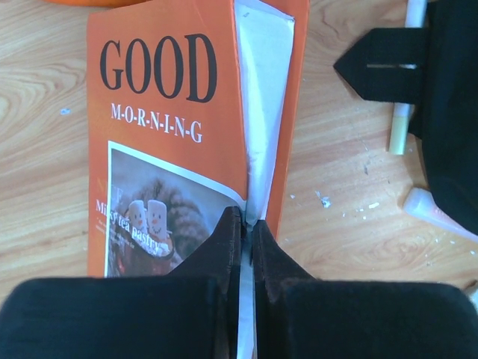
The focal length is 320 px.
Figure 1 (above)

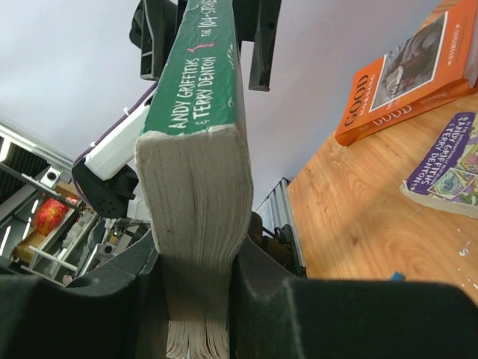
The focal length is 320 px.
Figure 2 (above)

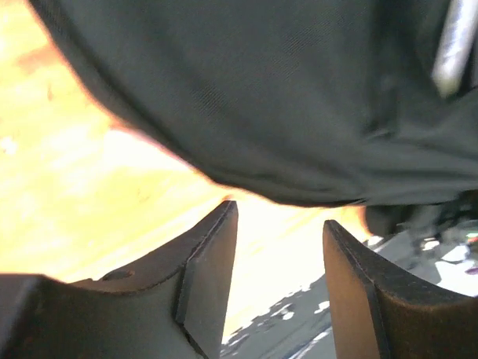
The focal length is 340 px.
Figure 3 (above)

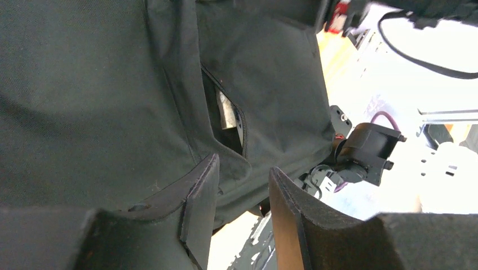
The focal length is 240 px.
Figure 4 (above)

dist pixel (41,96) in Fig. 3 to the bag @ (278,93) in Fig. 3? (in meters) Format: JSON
{"answer_m": 0.168}
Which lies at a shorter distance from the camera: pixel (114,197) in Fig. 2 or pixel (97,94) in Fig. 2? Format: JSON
{"answer": "pixel (114,197) in Fig. 2"}
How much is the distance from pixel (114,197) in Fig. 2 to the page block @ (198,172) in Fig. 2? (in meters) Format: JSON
{"answer_m": 0.515}
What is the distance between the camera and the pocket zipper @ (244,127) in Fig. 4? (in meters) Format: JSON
{"answer_m": 0.261}
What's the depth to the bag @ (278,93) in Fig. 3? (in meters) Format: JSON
{"answer_m": 0.185}
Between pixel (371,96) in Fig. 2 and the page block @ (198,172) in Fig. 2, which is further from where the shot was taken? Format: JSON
{"answer": "pixel (371,96) in Fig. 2"}
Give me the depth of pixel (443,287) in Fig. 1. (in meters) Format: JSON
{"answer_m": 0.033}
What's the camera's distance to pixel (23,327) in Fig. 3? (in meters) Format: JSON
{"answer_m": 0.036}
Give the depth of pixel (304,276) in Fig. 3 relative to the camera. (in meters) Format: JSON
{"answer_m": 0.333}
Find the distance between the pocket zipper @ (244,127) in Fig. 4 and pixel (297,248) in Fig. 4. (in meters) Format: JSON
{"answer_m": 0.200}
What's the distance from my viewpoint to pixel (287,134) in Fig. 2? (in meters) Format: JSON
{"answer_m": 0.862}
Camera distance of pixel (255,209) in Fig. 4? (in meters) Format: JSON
{"answer_m": 0.386}
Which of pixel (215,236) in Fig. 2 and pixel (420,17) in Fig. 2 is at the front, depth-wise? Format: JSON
{"answer": "pixel (215,236) in Fig. 2"}
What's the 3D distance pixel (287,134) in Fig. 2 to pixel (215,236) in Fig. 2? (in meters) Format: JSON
{"answer_m": 0.794}
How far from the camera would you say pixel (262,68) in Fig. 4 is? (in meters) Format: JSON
{"answer_m": 0.299}
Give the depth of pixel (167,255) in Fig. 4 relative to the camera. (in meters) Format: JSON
{"answer_m": 0.058}
